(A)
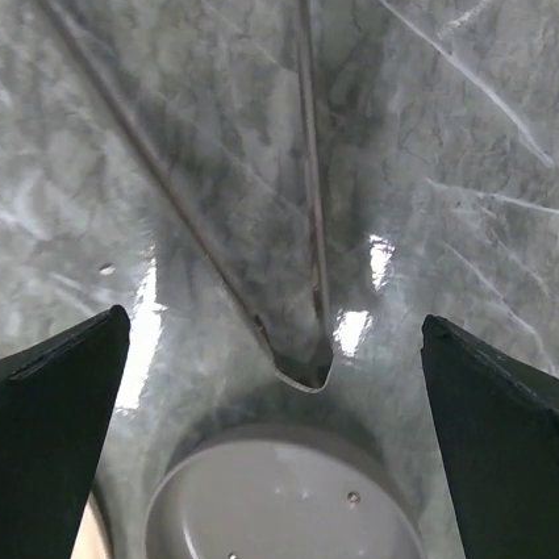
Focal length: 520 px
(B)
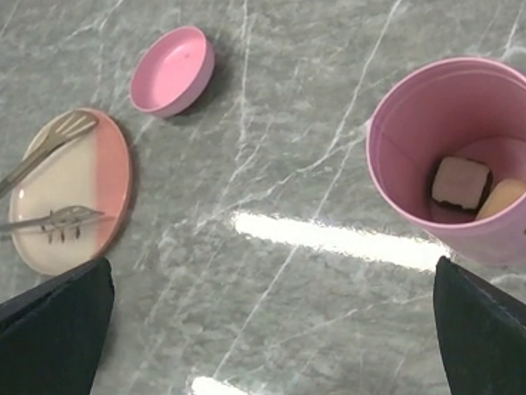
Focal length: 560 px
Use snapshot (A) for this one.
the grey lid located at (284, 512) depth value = 0.21 m
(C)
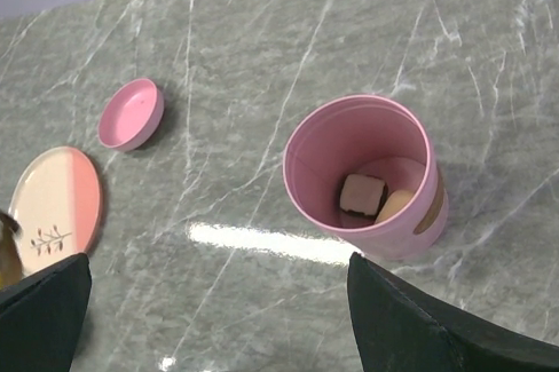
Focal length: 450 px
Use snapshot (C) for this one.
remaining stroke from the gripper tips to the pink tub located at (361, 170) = 0.25 m
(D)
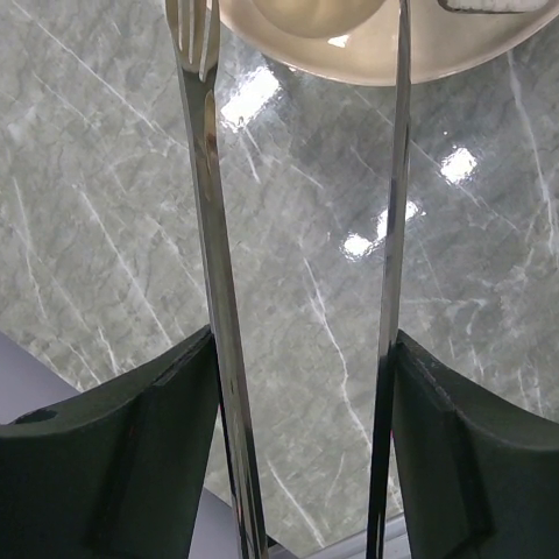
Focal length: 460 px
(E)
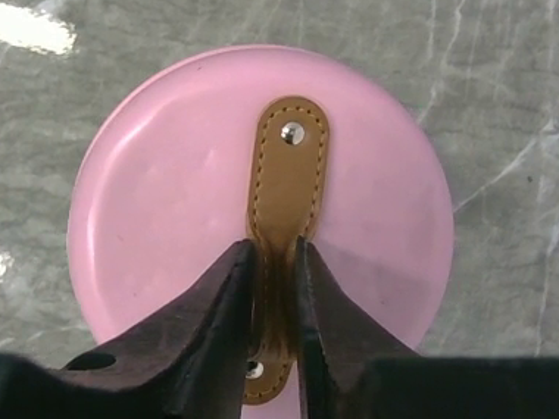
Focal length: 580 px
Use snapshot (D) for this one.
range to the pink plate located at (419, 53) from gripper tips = 0.13 m
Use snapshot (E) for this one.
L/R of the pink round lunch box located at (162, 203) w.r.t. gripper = left
